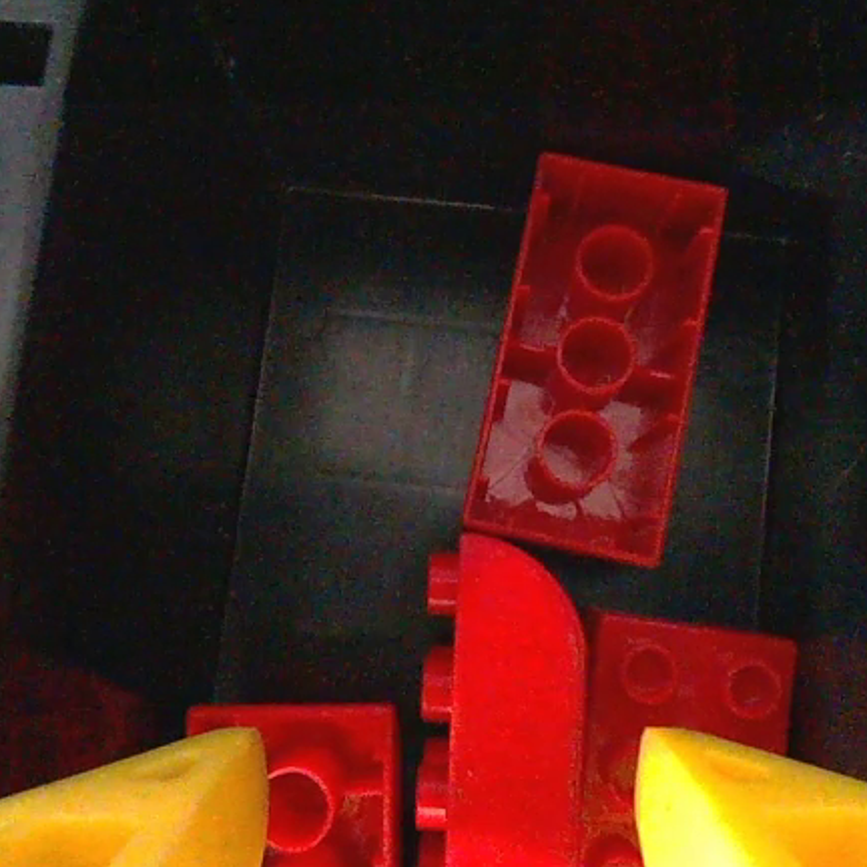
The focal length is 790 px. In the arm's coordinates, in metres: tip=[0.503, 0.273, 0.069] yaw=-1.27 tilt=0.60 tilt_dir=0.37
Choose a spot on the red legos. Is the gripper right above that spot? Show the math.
Red legos: at (599, 384)
Spot straight below the gripper: (458, 738)
Offset right in the image ≈ 0.023 m
Offset up in the image ≈ 0.055 m
Image right, in the arm's axes = (cos(yaw), sin(yaw)) = (cos(-1.27), sin(-1.27)) = (0.296, -0.955)
Image up, in the arm's axes = (-sin(yaw), cos(yaw)) = (0.955, 0.296)
Move = offset right · image right + offset up · image up = 0.023 · (0.296, -0.955) + 0.055 · (0.955, 0.296) = (0.059, -0.006) m
New position = tip + move = (0.503, 0.273) + (0.059, -0.006) = (0.562, 0.267) m
Distance to move = √(0.059² + (-0.006)²) = 0.059 m
Lined up (within 0.02 m)? 0.059 ≥ 0.02, so no
